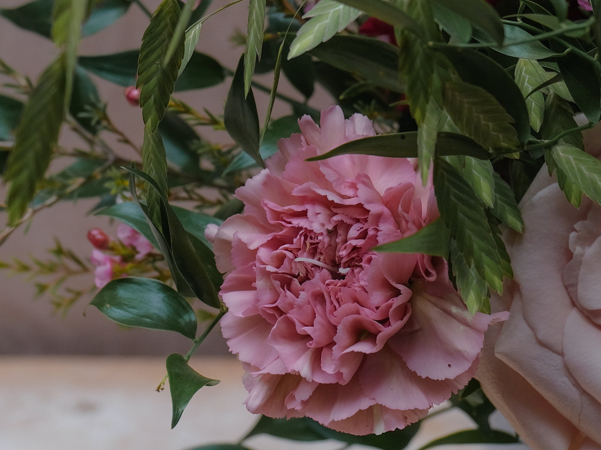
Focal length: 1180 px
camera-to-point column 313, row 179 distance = 0.26 metres.
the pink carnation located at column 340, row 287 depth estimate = 0.26 metres.
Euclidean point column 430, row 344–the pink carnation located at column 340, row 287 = 0.02 metres.
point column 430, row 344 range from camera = 0.25 metres.
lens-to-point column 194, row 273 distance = 0.27 metres.
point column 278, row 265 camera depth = 0.26 metres.
